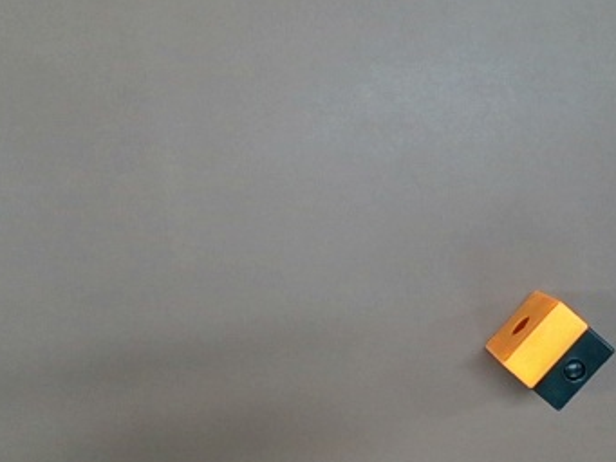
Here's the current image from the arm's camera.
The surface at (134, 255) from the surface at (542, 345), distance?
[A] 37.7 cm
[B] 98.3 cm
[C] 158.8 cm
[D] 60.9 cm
[A]
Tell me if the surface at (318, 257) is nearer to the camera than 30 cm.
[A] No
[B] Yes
[A]
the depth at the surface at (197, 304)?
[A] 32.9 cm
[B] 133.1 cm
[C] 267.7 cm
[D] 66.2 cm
[D]
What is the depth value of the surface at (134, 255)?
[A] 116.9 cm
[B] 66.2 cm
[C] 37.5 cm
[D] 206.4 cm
[B]
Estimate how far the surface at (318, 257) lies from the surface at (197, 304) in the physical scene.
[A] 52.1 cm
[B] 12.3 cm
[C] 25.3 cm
[B]
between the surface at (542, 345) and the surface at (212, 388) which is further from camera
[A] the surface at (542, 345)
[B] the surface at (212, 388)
[B]
